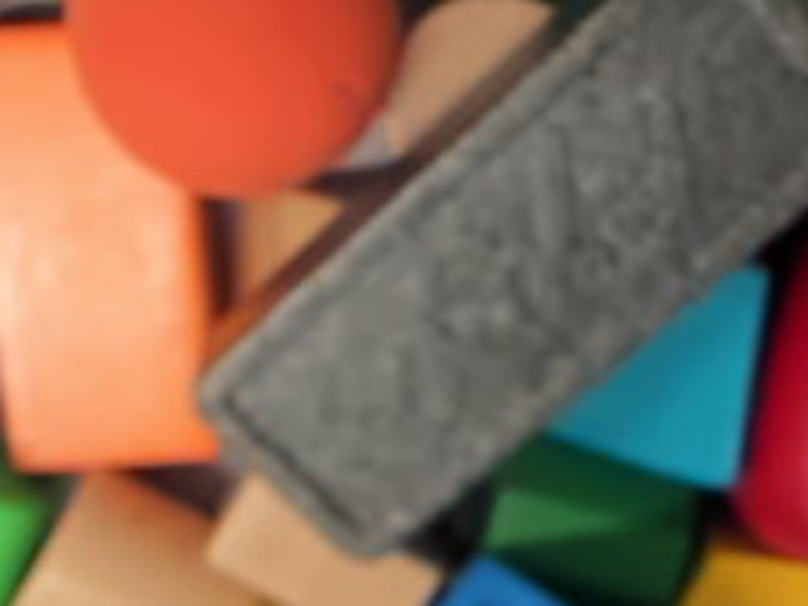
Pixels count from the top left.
Looking at a transparency of this image from the side where it reads correctly, is the long grey foam block at 683,110 to the right or left? Format: JSON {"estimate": "right"}
If every pixel's x is replaced by image width minus x, does the long grey foam block at 683,110 then sit to the left or right of the orange ball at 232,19? Format: JSON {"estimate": "left"}
Is it true that the orange ball is anywhere but the left half of the image? Format: JSON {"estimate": "no"}
